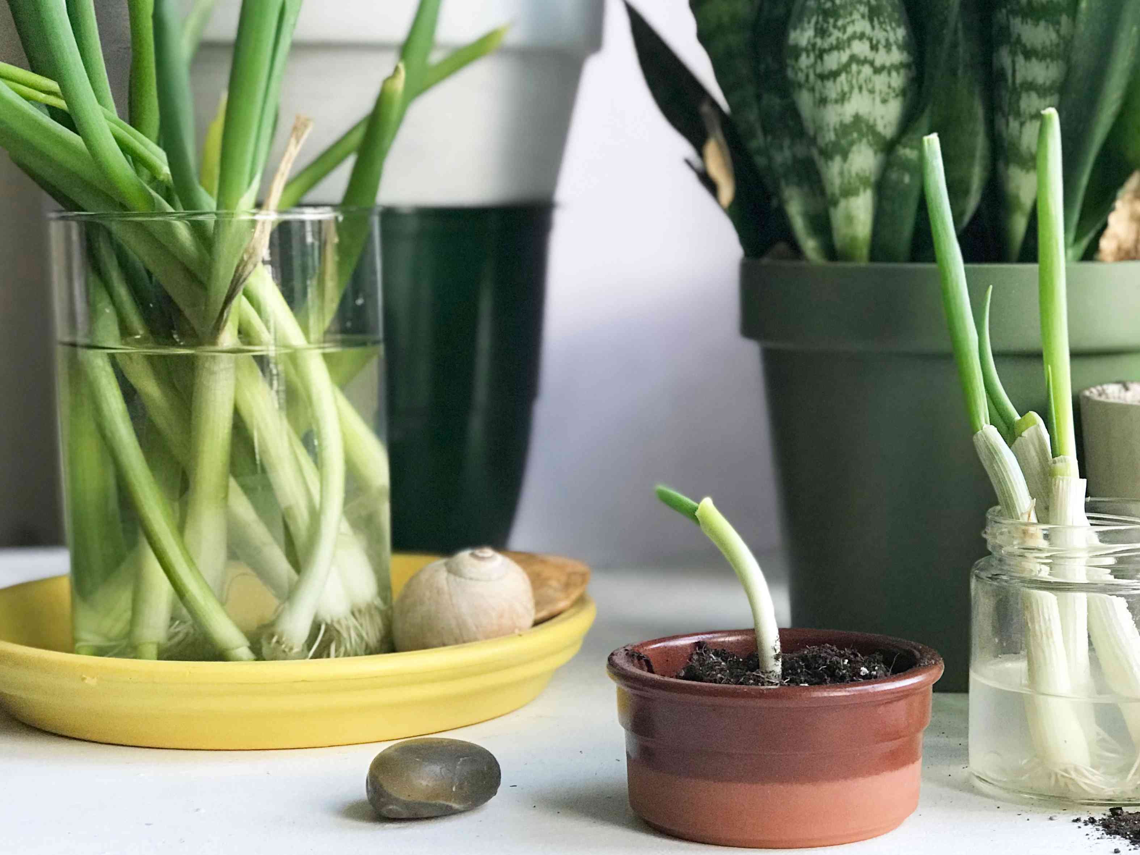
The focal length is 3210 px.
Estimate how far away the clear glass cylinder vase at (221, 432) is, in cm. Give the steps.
Opposite edges: (218, 213), (221, 659)
Actual size ≈ 12.5 cm
Size in pixels = √((221 - 218)² + (659 - 213)²) = 446 px
Distance from the camera = focal length × actual size / size in pixels = 3210 × 12.5 / 446 = 90.0 cm
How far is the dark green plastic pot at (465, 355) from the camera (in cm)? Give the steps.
Opposite edges: (465, 206), (476, 546)
Actual size ≈ 12.2 cm
Size in pixels = √((476 - 465)² + (546 - 206)²) = 340 px
Distance from the camera = focal length × actual size / size in pixels = 3210 × 12.2 / 340 = 115.2 cm
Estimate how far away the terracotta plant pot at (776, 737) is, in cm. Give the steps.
Opposite edges: (607, 670), (943, 670)
Actual size ≈ 8.4 cm
Size in pixels = 943 - 607 = 336 px
Distance from the camera = focal length × actual size / size in pixels = 3210 × 8.4 / 336 = 80.2 cm
